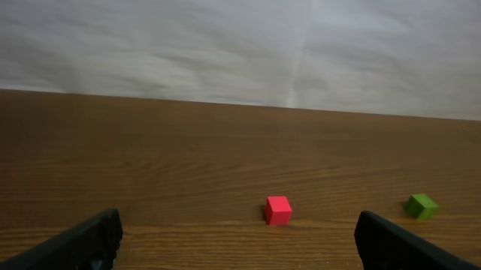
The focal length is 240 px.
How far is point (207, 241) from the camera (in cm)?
28.7
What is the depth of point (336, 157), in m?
0.488
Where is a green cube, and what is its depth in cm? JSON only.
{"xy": [422, 206], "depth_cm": 35.6}
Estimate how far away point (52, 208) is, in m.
0.299
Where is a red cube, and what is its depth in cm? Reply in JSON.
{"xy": [278, 207], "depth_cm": 31.4}
